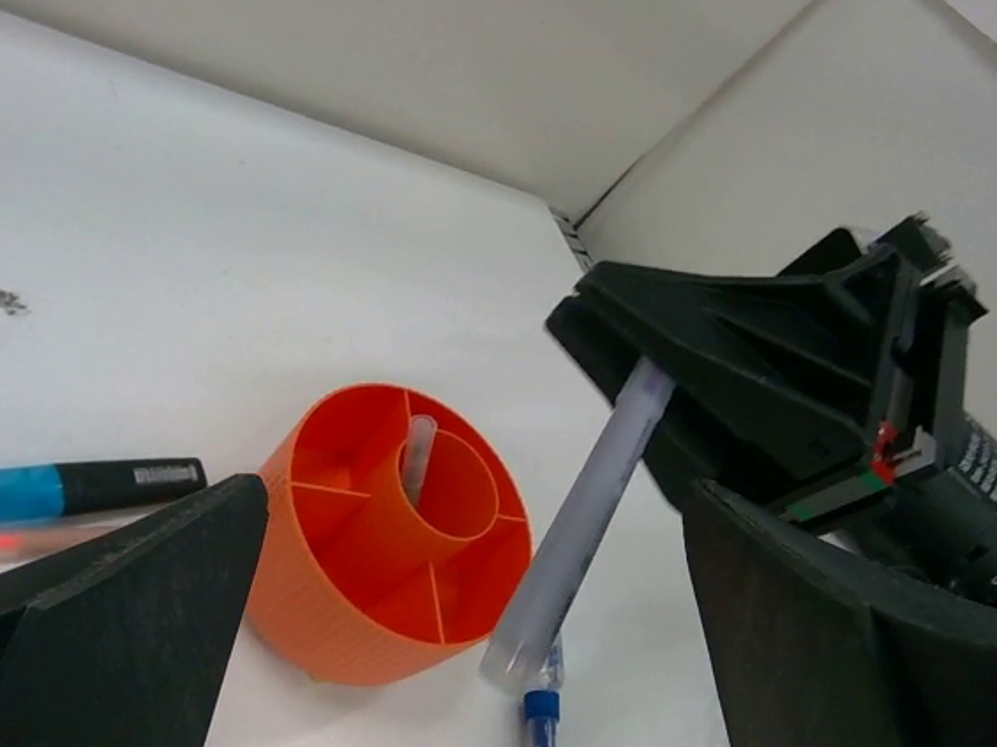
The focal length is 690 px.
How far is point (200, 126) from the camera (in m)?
0.549
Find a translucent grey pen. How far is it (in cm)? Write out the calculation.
Pixel: (574, 514)
Opposite edges: (555, 516), (602, 537)
Span in the image = √((602 − 555)² + (537 − 516)²) = 51 px
Real span ≈ 1.1 cm
Distance from the camera = focal length × real span / span in the image = 690 × 1.1 / 51 = 14.9 cm
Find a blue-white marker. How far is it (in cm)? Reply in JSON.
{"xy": [542, 721], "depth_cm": 42.2}
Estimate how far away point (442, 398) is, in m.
0.558
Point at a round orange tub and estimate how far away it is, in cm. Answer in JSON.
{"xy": [318, 587], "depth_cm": 29.8}
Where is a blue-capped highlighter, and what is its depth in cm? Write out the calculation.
Pixel: (83, 490)
Opposite edges: (86, 462), (90, 513)
Span in the image = √((90 − 86)² + (513 − 462)²) = 51 px
Real span ≈ 2.5 cm
Distance from the camera = focal length × real span / span in the image = 690 × 2.5 / 51 = 33.8 cm
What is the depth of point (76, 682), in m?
0.085
